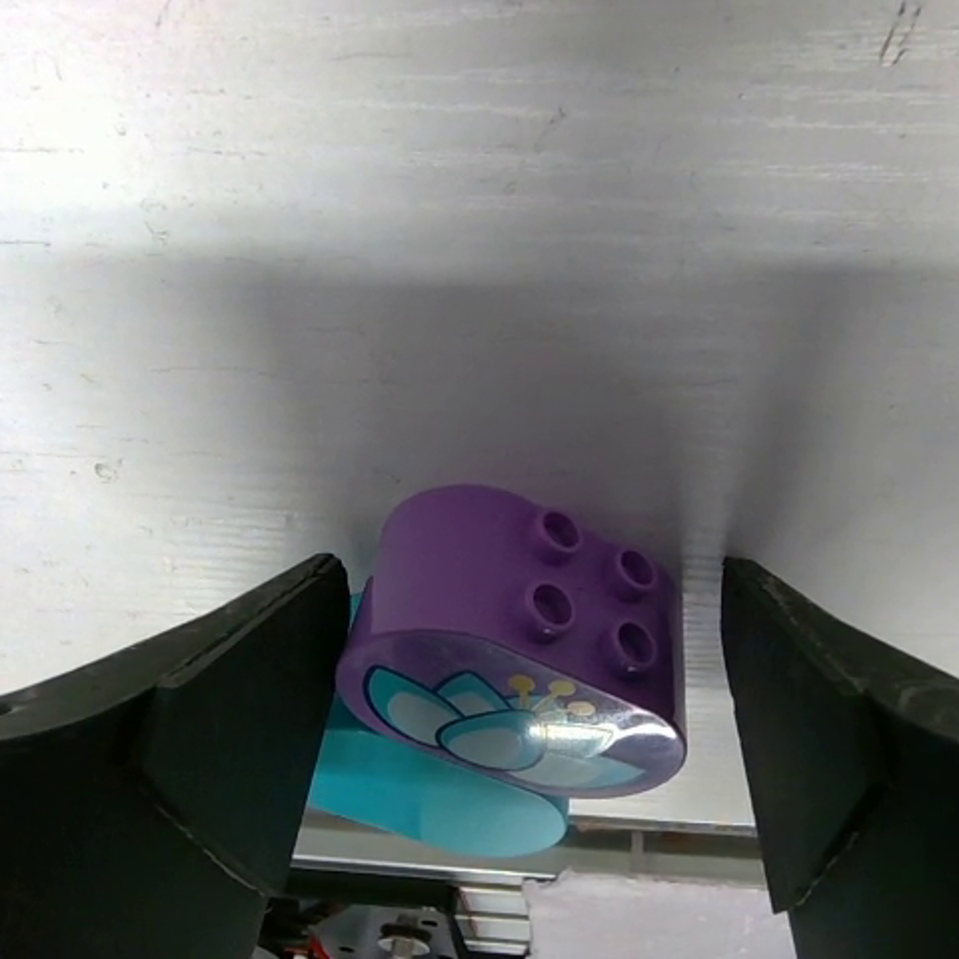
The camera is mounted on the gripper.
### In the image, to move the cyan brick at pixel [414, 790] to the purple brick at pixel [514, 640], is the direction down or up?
Up

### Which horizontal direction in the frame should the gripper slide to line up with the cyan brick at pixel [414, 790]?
Left

